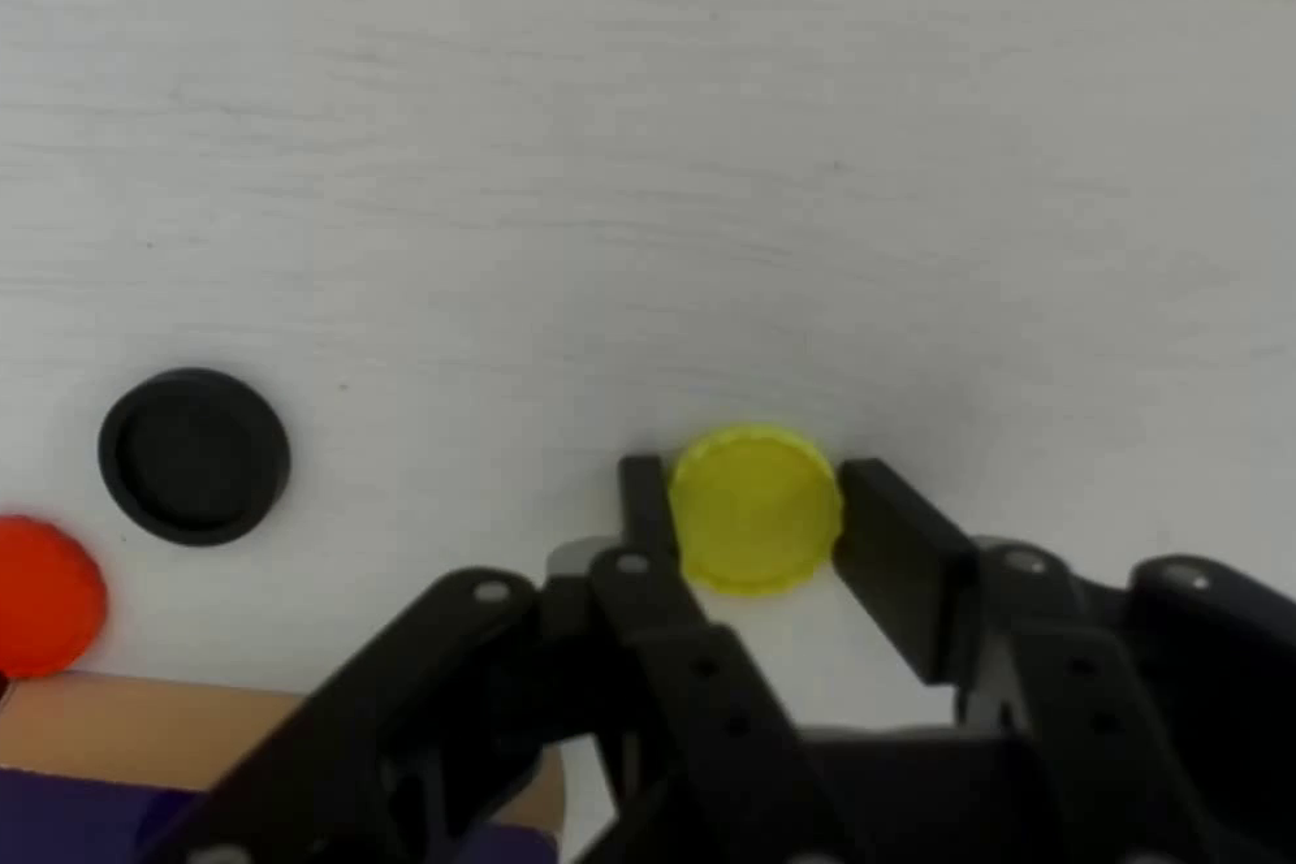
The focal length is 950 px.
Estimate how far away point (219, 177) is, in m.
0.16
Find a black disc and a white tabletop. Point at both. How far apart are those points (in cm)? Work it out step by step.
Black disc: pixel (193, 456), depth ≈ 17.0 cm
White tabletop: pixel (534, 188), depth ≈ 15.7 cm
Difference across the image ≈ 7.6 cm
Depth difference = 17.0 - 15.7 = 1.3 cm
Straight-line distance = sqrt(difference across the image^2 + depth difference^2) = sqrt(7.6^2 + 1.3^2) = 7.7 cm
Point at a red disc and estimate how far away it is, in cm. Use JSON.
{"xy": [14, 594], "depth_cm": 18.0}
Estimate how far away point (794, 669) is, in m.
0.18
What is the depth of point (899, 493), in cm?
15.1
